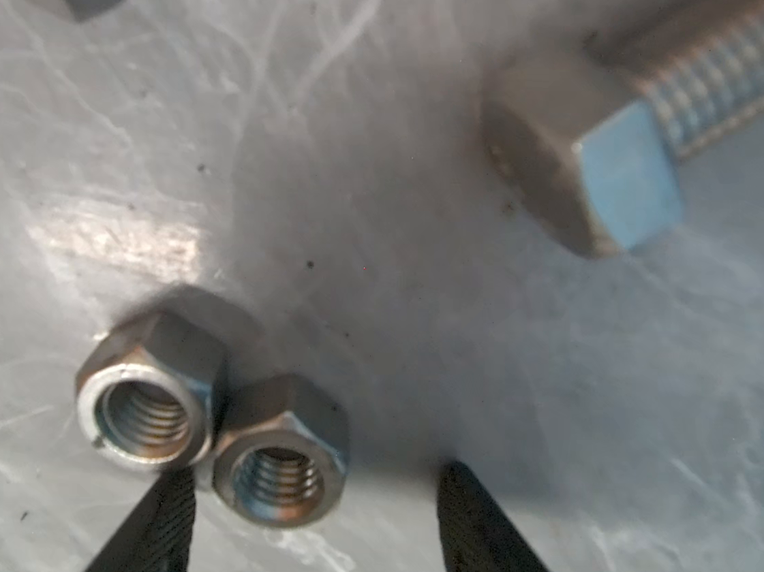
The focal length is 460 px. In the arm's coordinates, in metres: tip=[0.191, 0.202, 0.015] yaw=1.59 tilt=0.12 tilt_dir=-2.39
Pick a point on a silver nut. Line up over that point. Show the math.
Silver nut: pixel (283, 440)
Spot straight below the gripper: (310, 487)
Error right in the image ≈ -0.005 m
Error up in the image ≈ 0.020 m
Image right, in the arm's axes = (cos(yaw), sin(yaw)) = (cos(1.59), sin(1.59)) = (-0.019, 1.000)
Image up, in the arm's axes = (-sin(yaw), cos(yaw)) = (-1.000, -0.019)
Move = error right × image right + error up × image up = -0.005 × (-0.019, 1.000) + 0.020 × (-1.000, -0.019) = (-0.020, -0.005) m
Goal = tip + move = (0.191, 0.202) + (-0.020, -0.005) = (0.171, 0.197) m
Length of the move = √((-0.020)² + (-0.005)²) = 0.021 m
Lined up before moving (within 0.02 m)? 0.021 ≥ 0.02, so no
